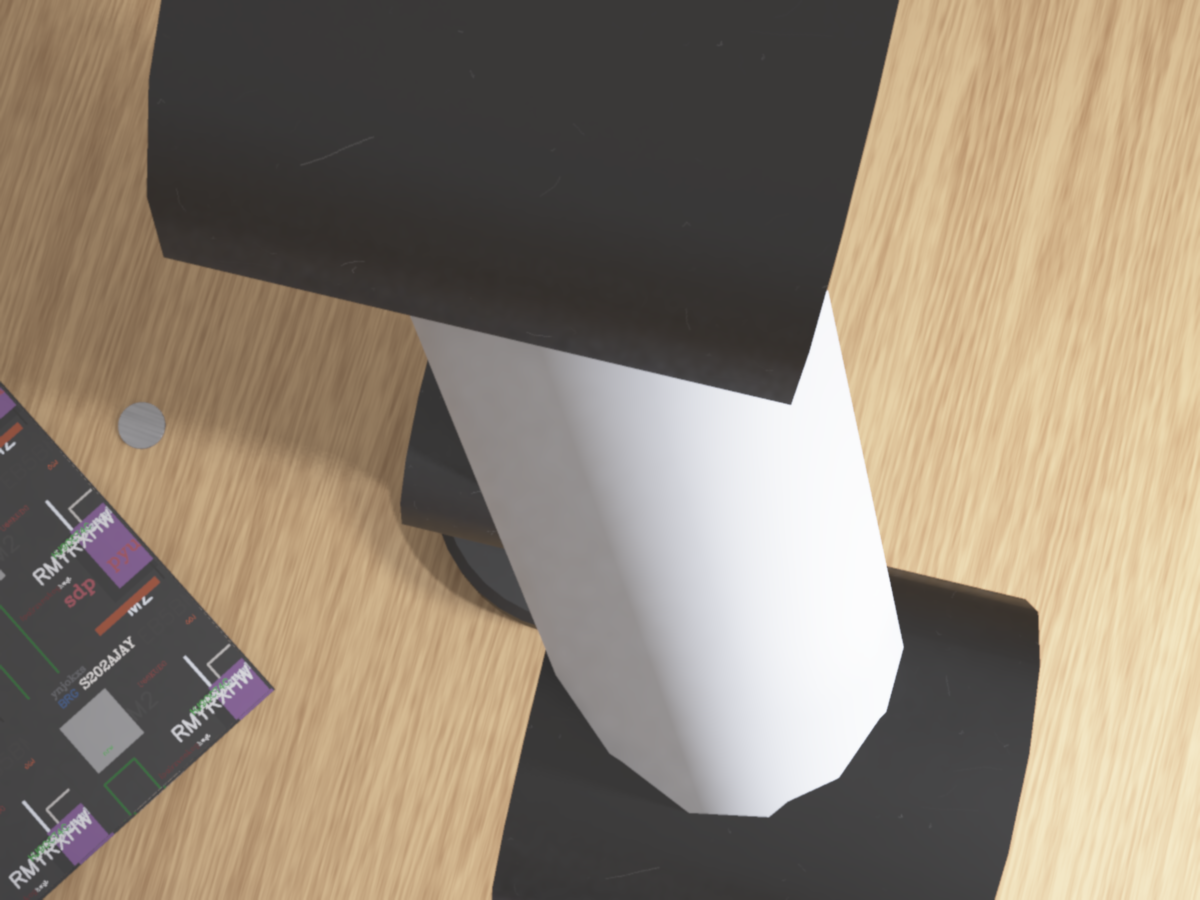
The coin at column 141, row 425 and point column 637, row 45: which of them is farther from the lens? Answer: The coin at column 141, row 425.
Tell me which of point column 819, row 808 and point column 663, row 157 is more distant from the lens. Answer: Point column 819, row 808.
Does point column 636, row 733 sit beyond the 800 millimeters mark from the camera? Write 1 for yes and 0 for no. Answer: 0
